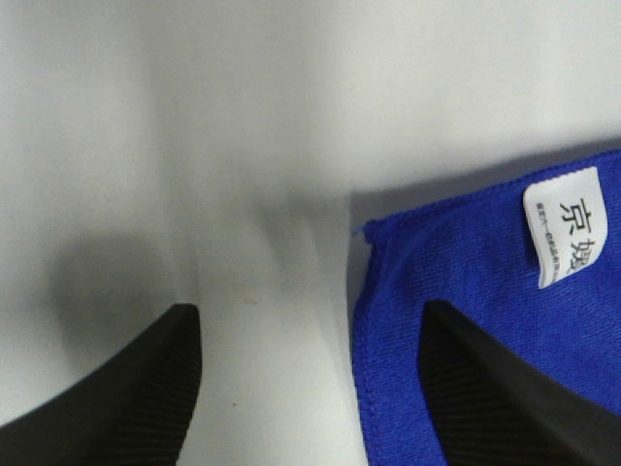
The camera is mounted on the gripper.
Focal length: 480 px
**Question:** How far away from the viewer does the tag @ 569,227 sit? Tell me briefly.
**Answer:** About 140 mm.

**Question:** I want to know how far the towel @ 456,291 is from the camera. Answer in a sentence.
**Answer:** The towel @ 456,291 sits about 144 mm away.

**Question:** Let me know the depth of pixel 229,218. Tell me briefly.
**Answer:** About 129 mm.

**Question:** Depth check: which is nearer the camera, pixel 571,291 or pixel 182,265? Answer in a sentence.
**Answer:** Pretty sure it's pixel 182,265.

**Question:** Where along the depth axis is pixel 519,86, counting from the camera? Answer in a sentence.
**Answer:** It's about 143 mm away.

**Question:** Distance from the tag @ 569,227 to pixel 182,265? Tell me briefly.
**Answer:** Just about 110 mm.

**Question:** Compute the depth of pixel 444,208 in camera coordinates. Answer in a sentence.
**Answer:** Pixel 444,208 sits about 133 mm away.

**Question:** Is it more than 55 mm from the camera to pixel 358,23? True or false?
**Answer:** true

